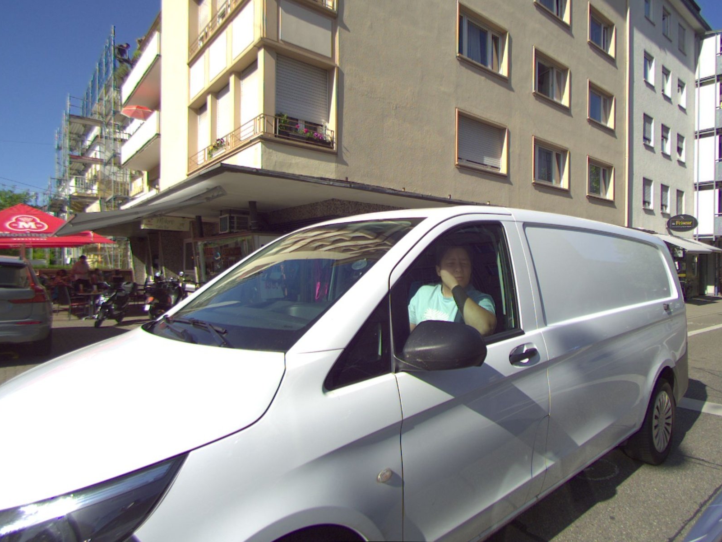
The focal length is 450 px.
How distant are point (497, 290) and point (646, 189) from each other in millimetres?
21065

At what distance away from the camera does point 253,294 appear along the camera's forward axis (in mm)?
2926

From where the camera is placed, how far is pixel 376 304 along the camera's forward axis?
3076 millimetres

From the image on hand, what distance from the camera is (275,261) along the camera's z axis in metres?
3.05

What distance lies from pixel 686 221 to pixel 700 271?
561 centimetres

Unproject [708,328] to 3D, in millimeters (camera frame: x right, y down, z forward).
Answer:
(9363, 1489, 11728)

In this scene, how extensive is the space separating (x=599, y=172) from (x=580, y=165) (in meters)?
2.68

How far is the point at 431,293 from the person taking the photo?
257cm

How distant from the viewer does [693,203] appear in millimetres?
23298

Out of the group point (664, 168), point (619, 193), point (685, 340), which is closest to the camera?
point (685, 340)

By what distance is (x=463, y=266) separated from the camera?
2423mm

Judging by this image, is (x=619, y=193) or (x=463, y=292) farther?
(x=619, y=193)

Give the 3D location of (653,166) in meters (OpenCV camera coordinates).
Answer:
(13.33, -4.58, 19.85)

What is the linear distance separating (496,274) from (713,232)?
1093 inches

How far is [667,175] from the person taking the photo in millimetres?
20938

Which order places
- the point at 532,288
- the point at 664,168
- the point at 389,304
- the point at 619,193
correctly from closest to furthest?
the point at 532,288 → the point at 389,304 → the point at 619,193 → the point at 664,168

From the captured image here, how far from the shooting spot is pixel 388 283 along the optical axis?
10.4 ft

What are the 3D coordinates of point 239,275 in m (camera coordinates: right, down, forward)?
(-0.67, 0.02, 2.51)

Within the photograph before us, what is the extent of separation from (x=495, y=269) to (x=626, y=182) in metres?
19.0

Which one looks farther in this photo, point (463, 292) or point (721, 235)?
point (721, 235)

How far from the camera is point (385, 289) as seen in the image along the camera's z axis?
123 inches

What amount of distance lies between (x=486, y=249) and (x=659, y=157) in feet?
73.9

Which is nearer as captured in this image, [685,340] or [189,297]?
[189,297]
